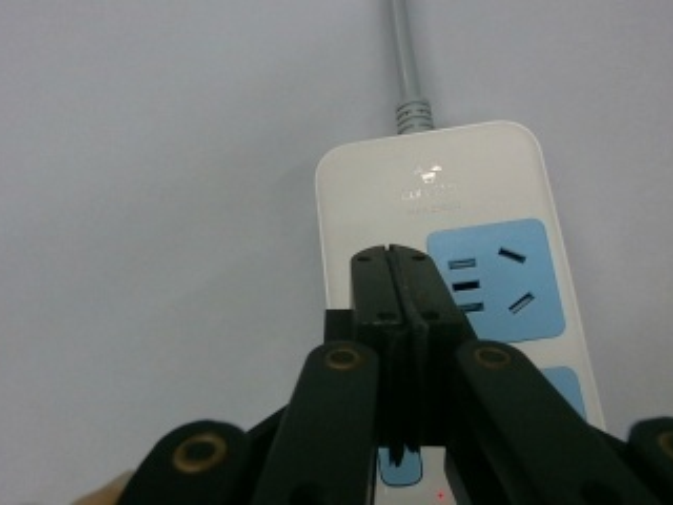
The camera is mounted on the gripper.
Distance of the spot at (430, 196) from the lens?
5.5 in

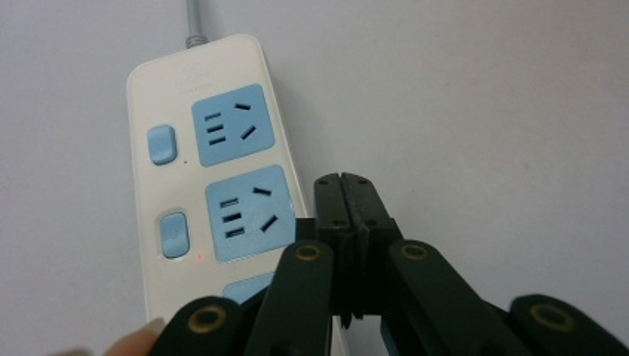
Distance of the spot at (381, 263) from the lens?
3.0 in

